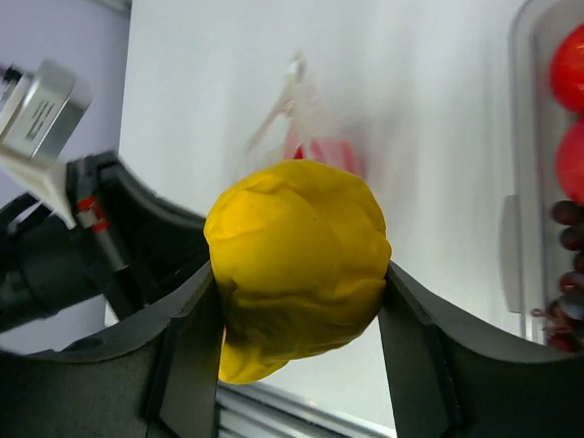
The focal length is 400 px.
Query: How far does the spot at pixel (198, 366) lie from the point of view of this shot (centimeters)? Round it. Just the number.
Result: 10
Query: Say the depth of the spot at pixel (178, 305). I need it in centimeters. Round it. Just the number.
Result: 10
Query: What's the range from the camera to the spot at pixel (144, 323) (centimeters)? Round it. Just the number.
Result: 9
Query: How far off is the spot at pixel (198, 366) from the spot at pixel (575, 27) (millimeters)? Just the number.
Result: 373
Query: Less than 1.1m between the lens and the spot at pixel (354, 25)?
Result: yes
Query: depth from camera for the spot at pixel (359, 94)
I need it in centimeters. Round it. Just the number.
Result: 49
